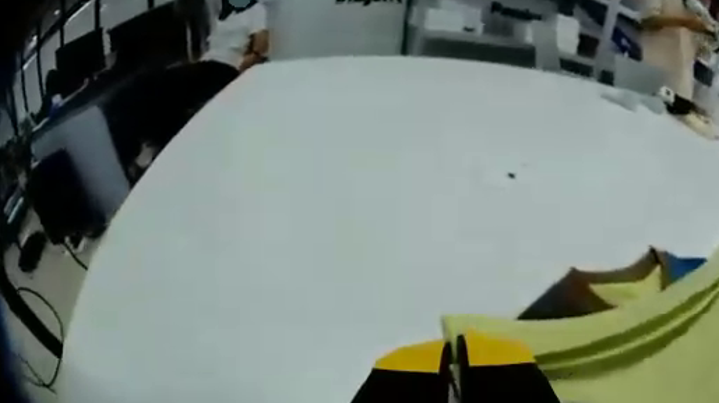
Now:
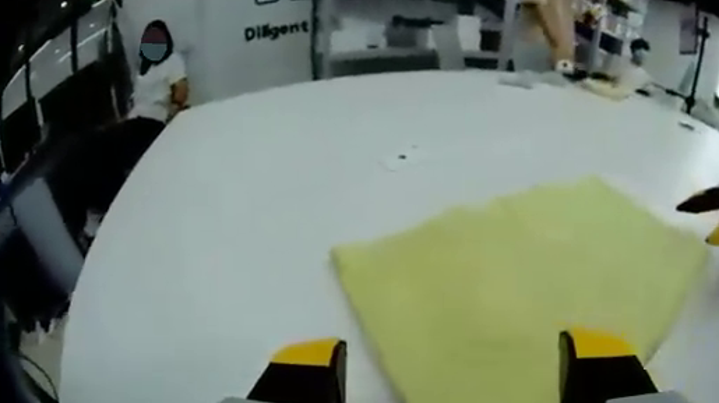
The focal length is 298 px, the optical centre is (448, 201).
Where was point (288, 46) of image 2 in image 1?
[380, 15]
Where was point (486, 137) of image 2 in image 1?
[594, 166]
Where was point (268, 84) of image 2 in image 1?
[355, 49]
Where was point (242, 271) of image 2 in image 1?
[293, 295]
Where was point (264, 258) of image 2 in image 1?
[323, 285]
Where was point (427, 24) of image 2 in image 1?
[526, 17]
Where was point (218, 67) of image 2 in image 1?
[304, 24]
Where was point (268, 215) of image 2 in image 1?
[336, 223]
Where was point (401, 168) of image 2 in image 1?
[503, 190]
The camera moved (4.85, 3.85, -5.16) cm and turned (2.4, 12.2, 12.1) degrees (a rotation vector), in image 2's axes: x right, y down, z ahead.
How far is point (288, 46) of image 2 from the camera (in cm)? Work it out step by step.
Same point in image 1: (380, 15)
Lens distortion: too large to triangulate
Depth ≈ 188.6 cm
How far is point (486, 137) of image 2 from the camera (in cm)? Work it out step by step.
Same point in image 1: (594, 166)
Lens distortion: too large to triangulate
Depth ≈ 48.0 cm
